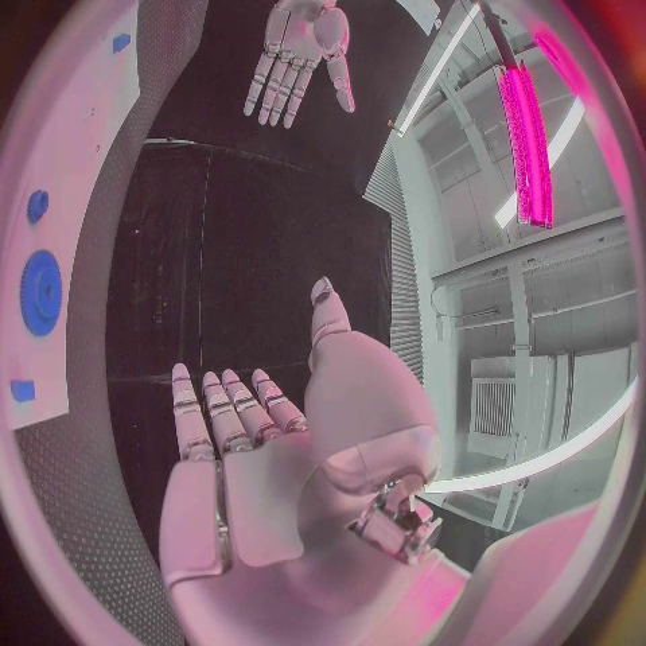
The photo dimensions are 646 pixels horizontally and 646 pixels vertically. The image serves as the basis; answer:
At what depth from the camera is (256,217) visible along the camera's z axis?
749mm

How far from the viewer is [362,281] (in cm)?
100.9

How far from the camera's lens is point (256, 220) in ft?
2.457

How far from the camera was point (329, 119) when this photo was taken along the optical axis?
73.5cm

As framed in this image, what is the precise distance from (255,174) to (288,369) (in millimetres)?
768

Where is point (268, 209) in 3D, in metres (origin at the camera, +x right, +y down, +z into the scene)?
(-0.228, -0.426, 0.771)

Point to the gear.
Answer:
(41, 292)

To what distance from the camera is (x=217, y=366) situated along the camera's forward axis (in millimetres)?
692

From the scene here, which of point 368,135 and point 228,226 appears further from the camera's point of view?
point 368,135

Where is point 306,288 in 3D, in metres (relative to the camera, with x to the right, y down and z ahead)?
(-0.052, -0.131, 0.864)

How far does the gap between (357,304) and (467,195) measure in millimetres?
2344

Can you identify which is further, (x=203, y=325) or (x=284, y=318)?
(x=284, y=318)

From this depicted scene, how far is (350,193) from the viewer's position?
0.991 meters

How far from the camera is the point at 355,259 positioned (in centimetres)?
99.3

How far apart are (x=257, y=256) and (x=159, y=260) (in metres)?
0.433

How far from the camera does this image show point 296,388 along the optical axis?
84.7cm

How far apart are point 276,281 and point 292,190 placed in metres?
0.392

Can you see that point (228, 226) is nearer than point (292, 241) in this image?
Yes
